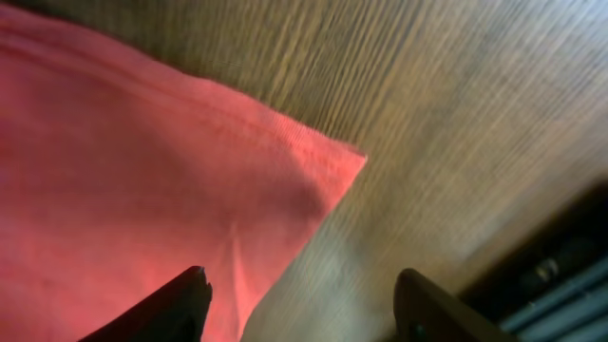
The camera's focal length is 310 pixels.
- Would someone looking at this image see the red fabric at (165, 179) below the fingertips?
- No.
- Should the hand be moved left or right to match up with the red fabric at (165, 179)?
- My answer: left.
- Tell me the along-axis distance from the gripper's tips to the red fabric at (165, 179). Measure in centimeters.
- Looks like 5.0 cm.
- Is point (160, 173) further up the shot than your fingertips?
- Yes.
